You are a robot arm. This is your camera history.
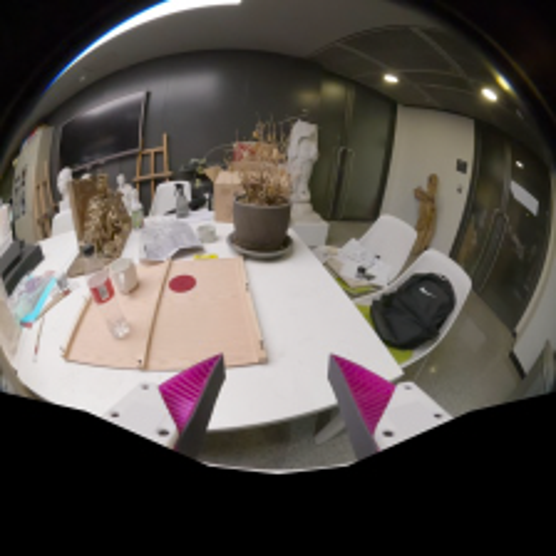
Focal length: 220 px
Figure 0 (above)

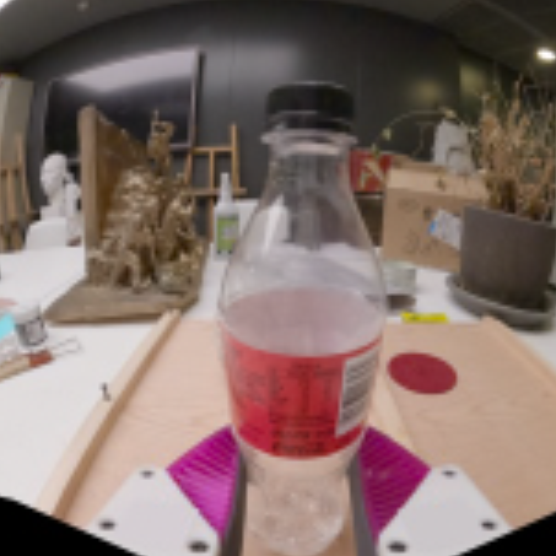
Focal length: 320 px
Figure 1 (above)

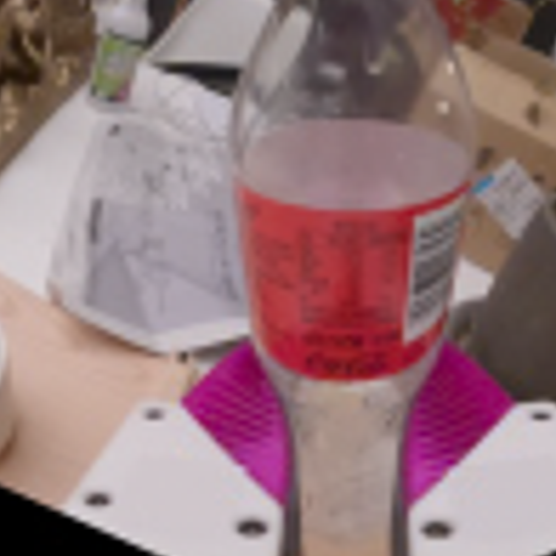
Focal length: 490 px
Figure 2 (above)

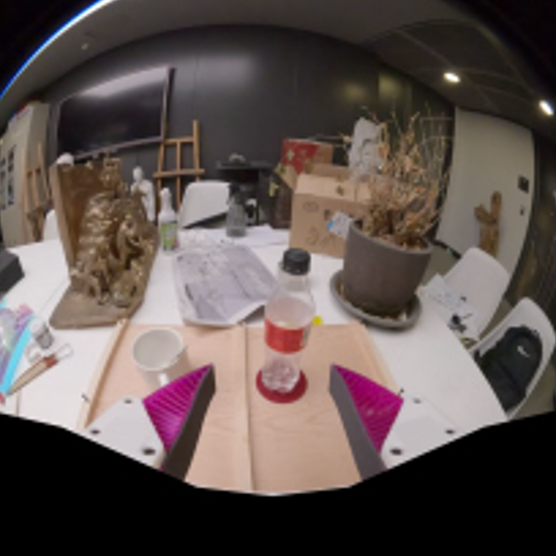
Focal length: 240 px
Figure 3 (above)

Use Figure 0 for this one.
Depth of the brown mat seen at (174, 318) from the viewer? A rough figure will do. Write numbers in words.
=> fifty-one centimetres
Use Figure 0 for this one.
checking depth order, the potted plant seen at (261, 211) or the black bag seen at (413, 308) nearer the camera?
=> the potted plant
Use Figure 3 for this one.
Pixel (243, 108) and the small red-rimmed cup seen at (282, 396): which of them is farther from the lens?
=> pixel (243, 108)
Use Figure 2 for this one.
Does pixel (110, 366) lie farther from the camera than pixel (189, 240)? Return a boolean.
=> false
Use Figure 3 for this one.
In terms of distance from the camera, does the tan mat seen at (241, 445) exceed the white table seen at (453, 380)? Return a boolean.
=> false
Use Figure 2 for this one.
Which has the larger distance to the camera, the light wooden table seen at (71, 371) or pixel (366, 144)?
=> the light wooden table seen at (71, 371)
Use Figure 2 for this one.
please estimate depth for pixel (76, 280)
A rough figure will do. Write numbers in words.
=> thirty-nine centimetres
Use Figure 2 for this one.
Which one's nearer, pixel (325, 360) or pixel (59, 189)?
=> pixel (325, 360)
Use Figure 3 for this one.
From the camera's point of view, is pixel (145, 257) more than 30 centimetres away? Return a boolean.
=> true
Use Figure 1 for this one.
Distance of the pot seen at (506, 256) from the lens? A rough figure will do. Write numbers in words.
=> forty-seven centimetres
